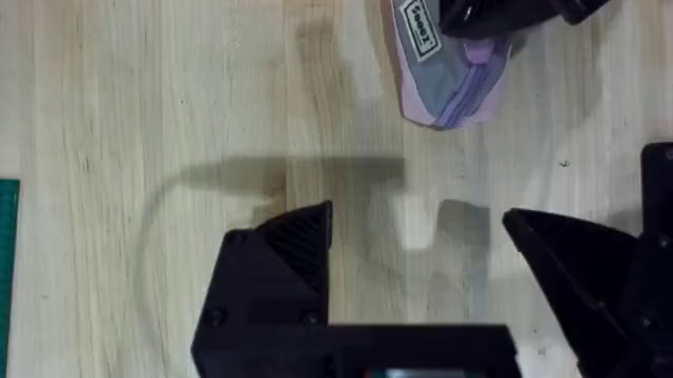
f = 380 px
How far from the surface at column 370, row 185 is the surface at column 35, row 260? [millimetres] 258 millimetres
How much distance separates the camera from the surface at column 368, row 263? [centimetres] 29.8 centimetres
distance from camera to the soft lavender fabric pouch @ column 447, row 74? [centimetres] 24.8 centimetres
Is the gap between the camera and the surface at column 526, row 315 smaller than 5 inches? No
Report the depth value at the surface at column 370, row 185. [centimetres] 29.9 centimetres
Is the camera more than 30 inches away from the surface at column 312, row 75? No
